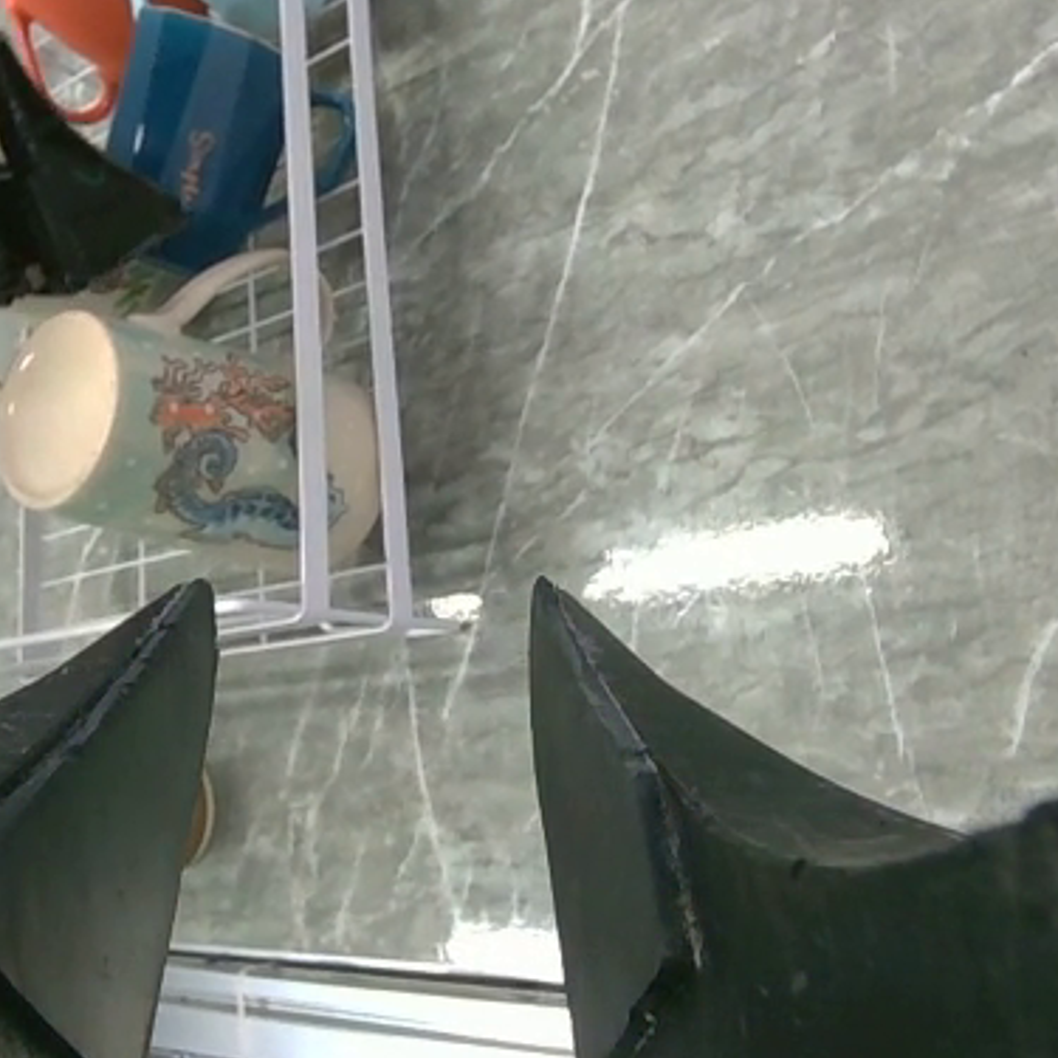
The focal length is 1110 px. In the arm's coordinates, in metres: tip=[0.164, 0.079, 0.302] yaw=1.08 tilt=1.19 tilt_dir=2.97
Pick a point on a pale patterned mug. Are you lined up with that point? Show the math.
Pale patterned mug: pixel (142, 433)
Going straight down, the gripper lands at: (929, 668)
Offset right in the picture ≈ -0.211 m
Offset up in the picture ≈ 0.081 m
Picture right, in the arm's axes = (cos(yaw), sin(yaw)) = (cos(1.08), sin(1.08)) = (0.471, 0.882)
Picture up, in the arm's axes = (-sin(yaw), cos(yaw)) = (-0.882, 0.471)
Move = offset right × picture right + offset up × picture up = -0.211 × (0.471, 0.882) + 0.081 × (-0.882, 0.471) = (-0.171, -0.148) m
New position = tip + move = (0.164, 0.079) + (-0.171, -0.148) = (-0.007, -0.069) m
Distance to move = √((-0.171)² + (-0.148)²) = 0.226 m
Lined up (within 0.02 m)? 0.226 ≥ 0.02, so no
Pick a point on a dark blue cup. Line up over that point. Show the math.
Dark blue cup: pixel (198, 114)
Going straight down, the gripper lands at: (929, 668)
Offset right in the picture ≈ -0.258 m
Offset up in the picture ≈ 0.248 m
Picture right, in the arm's axes = (cos(yaw), sin(yaw)) = (cos(1.08), sin(1.08)) = (0.471, 0.882)
Picture up, in the arm's axes = (-sin(yaw), cos(yaw)) = (-0.882, 0.471)
Move = offset right × picture right + offset up × picture up = -0.258 × (0.471, 0.882) + 0.248 × (-0.882, 0.471) = (-0.340, -0.111) m
New position = tip + move = (0.164, 0.079) + (-0.340, -0.111) = (-0.176, -0.032) m
Distance to move = √((-0.340)² + (-0.111)²) = 0.358 m
Already lined up (within 0.02 m)? 0.358 ≥ 0.02, so no
